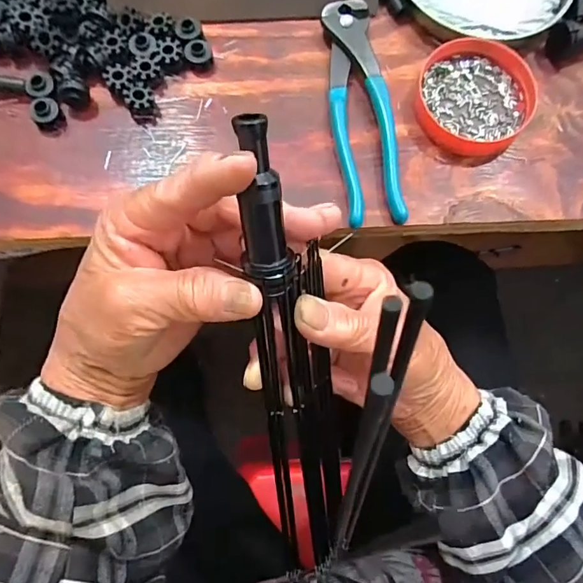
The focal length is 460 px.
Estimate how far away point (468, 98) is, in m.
0.307
